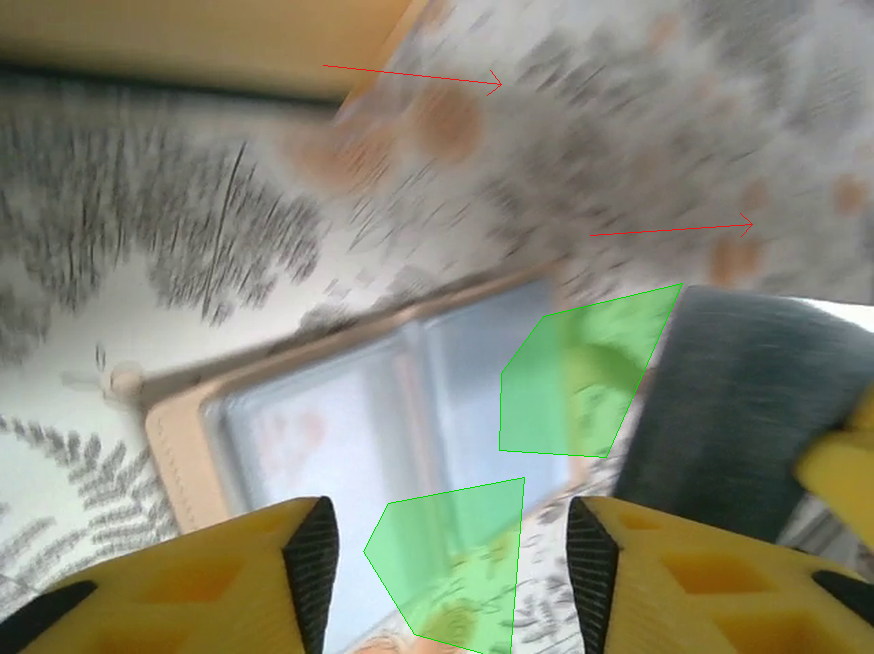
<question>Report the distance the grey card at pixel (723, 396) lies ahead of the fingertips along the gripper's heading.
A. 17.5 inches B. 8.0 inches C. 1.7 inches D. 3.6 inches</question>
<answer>C.</answer>
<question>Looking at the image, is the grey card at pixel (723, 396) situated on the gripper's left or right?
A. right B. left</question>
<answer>A.</answer>
